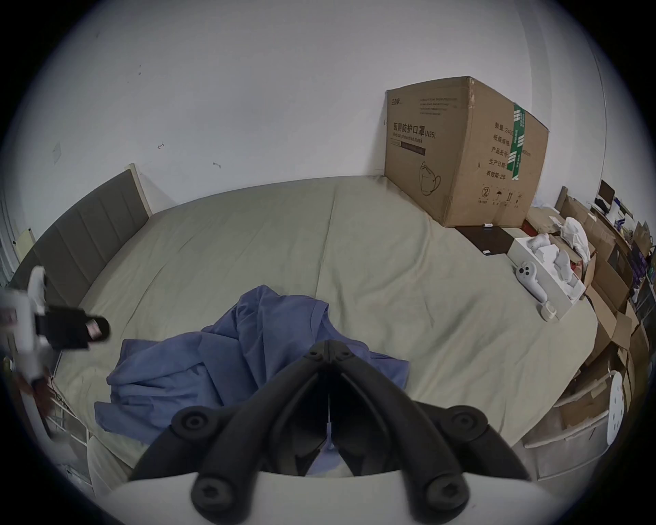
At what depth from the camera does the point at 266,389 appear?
63 millimetres

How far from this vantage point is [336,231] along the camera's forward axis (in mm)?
548

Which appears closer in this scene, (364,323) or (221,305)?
(364,323)

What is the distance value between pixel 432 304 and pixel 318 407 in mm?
337

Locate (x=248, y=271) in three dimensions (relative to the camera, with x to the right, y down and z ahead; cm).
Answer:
(-18.6, 2.0, 43.2)

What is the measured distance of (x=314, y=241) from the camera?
0.515 meters

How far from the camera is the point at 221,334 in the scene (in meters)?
0.282

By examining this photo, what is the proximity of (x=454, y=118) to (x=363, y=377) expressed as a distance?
674 mm

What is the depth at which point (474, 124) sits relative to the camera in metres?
0.348

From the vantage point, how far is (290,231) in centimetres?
56.2

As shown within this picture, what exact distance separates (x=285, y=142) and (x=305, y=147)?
11.2 centimetres

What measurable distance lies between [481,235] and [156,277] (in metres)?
1.055

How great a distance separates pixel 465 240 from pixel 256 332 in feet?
2.005

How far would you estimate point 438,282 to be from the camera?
382 mm

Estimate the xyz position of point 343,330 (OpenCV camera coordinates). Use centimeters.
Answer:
(2.6, 11.3, 31.2)

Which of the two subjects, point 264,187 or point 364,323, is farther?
point 264,187

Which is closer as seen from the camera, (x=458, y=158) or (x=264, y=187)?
(x=458, y=158)

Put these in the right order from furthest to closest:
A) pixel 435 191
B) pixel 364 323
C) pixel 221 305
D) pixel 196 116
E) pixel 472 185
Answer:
pixel 196 116
pixel 435 191
pixel 472 185
pixel 221 305
pixel 364 323

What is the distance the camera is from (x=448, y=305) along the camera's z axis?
1.095 ft

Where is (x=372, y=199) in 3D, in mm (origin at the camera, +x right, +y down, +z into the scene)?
(176, -253, 731)

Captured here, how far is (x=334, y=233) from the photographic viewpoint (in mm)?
542

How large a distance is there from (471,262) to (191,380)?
0.651m

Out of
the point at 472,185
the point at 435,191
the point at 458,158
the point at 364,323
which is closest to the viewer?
the point at 364,323
